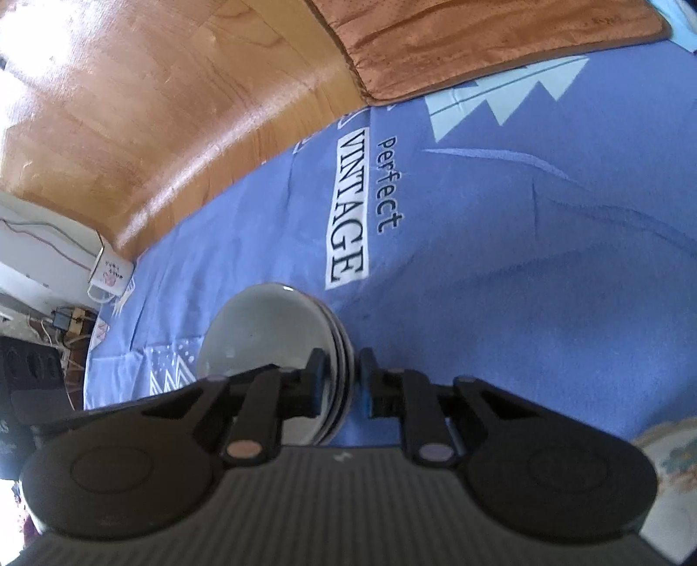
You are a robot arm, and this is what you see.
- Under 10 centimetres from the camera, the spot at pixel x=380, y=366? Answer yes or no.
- No
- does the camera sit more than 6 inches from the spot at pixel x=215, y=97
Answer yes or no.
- Yes
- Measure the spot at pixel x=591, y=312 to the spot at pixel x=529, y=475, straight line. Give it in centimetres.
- 11.0 centimetres
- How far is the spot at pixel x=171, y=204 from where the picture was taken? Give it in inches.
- 20.9 inches
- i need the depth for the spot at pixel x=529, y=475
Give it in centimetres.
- 4.3 centimetres
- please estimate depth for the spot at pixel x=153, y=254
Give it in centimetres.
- 53.7 centimetres
